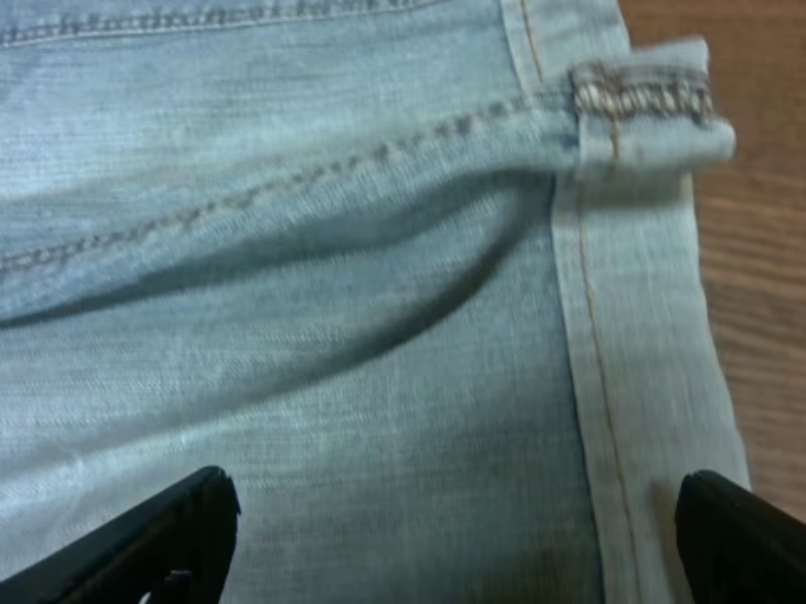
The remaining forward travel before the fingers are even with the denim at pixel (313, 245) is 0.080 meters.
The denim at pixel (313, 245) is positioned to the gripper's left.
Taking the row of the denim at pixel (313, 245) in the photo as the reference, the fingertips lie below it.
